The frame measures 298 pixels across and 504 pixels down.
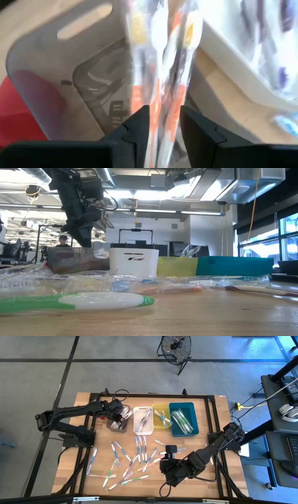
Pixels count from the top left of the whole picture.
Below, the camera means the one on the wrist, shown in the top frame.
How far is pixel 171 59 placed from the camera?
0.414ft

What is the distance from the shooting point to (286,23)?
16.0cm

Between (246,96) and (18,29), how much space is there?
1.032 feet

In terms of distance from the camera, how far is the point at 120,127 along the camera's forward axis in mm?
70

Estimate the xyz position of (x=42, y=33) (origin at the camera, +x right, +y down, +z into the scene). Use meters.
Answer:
(-0.090, -0.043, 0.124)

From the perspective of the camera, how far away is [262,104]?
0.189 meters

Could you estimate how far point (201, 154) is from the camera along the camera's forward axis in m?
0.072

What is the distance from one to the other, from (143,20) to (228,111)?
16.4cm

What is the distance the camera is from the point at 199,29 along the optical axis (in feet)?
0.417

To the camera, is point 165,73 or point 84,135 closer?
point 165,73

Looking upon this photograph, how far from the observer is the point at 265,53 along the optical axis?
0.170 metres

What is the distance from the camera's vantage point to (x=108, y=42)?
0.633 ft

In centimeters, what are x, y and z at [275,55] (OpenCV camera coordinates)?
(14.0, -3.3, 16.7)

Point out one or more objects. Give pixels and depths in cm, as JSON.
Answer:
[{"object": "grey bin", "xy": [70, 74], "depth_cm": 19.2}, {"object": "orange-and-white wrapped toothbrush", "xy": [160, 60], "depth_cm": 12.1}]

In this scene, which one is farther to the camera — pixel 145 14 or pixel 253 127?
pixel 253 127

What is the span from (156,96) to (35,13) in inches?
7.89

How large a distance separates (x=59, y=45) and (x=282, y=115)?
0.941ft
